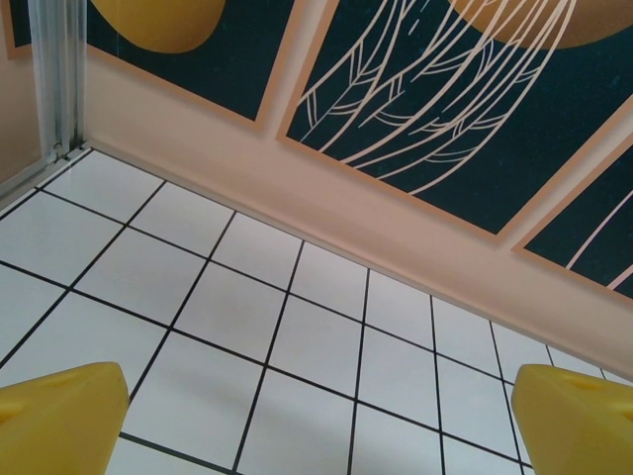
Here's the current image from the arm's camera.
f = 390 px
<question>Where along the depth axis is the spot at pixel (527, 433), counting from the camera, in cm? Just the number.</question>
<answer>8.9</answer>
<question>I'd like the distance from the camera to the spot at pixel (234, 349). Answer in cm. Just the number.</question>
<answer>38.7</answer>
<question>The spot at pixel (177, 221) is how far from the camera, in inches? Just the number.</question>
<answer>18.8</answer>
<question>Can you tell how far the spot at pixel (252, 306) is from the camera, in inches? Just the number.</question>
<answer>17.0</answer>
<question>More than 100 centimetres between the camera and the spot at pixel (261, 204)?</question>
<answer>No.</answer>
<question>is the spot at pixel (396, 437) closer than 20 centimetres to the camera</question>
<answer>No.</answer>
